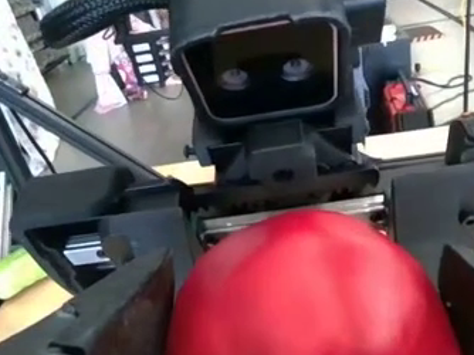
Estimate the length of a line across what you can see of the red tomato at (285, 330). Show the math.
Real size ≈ 5.5 cm
Opposite edges: (171, 330), (450, 330)
Apparent size = 450 − 171 = 279 px
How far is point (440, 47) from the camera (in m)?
3.519
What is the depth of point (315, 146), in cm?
15.6
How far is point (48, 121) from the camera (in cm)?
52.4
